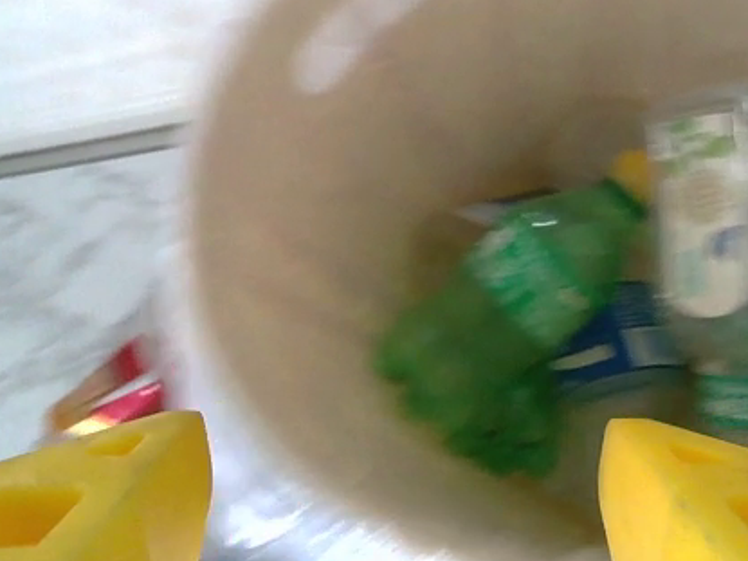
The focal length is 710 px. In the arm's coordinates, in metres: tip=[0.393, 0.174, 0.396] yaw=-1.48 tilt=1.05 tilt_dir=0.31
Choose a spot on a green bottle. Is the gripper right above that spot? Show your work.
Green bottle: pixel (529, 291)
Where the gripper would land: (538, 533)
Offset right in the image ≈ -0.014 m
Offset up in the image ≈ 0.108 m
Image right, in the arm's axes = (cos(yaw), sin(yaw)) = (cos(-1.48), sin(-1.48)) = (0.091, -0.996)
Image up, in the arm's axes = (-sin(yaw), cos(yaw)) = (0.996, 0.091)
Move = offset right * image right + offset up * image up = -0.014 * (0.091, -0.996) + 0.108 * (0.996, 0.091) = (0.106, 0.024) m
Target = tip + move = (0.393, 0.174) + (0.106, 0.024) = (0.499, 0.198) m
Distance to move = sqrt(0.106^2 + 0.024^2) = 0.109 m
Lined up (within 0.02 m)? 0.109 >= 0.02, so no
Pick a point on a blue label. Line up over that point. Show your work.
Blue label: pixel (619, 354)
Where the gripper would land: (538, 533)
Offset right in the image ≈ 0.016 m
Offset up in the image ≈ 0.094 m
Image right, in the arm's axes = (cos(yaw), sin(yaw)) = (cos(-1.48), sin(-1.48)) = (0.091, -0.996)
Image up, in the arm's axes = (-sin(yaw), cos(yaw)) = (0.996, 0.091)
Move = offset right * image right + offset up * image up = 0.016 * (0.091, -0.996) + 0.094 * (0.996, 0.091) = (0.095, -0.007) m
Target = tip + move = (0.393, 0.174) + (0.095, -0.007) = (0.488, 0.167) m
Distance to move = sqrt(0.095^2 + (-0.007)^2) = 0.095 m
Lined up before the move (within 0.02 m)? 0.095 >= 0.02, so no
